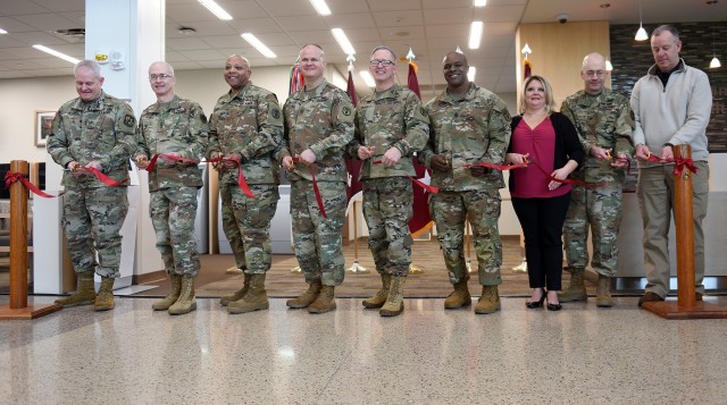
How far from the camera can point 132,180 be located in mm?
5383

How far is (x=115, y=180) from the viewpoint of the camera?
4148mm

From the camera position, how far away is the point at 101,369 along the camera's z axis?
2576 millimetres

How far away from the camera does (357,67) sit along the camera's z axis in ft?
41.1

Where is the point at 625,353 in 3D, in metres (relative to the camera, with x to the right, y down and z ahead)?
(1.16, 0.67, 2.69)

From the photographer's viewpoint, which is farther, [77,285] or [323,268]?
[77,285]

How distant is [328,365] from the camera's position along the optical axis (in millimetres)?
2553

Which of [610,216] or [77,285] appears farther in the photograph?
[77,285]

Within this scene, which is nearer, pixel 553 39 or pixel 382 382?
pixel 382 382

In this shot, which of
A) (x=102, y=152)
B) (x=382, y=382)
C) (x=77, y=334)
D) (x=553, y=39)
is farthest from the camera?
(x=553, y=39)

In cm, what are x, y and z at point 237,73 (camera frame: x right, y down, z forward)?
(-81, -83, 392)

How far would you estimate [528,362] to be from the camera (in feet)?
8.43

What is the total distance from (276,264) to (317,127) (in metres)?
4.50

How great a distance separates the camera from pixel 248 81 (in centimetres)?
405

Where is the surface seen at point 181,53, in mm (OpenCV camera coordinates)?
(-3349, -2734, 11195)

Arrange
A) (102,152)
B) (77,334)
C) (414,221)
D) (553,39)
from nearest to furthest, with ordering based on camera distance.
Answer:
1. (77,334)
2. (102,152)
3. (414,221)
4. (553,39)

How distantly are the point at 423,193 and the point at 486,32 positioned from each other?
5.27m

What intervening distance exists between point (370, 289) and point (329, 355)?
7.83 feet

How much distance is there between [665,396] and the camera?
6.79 feet

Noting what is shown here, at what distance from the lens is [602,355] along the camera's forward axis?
8.73 ft

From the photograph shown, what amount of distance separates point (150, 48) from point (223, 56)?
5872 mm

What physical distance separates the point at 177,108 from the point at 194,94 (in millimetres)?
8987

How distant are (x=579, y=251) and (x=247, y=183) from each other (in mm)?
2220
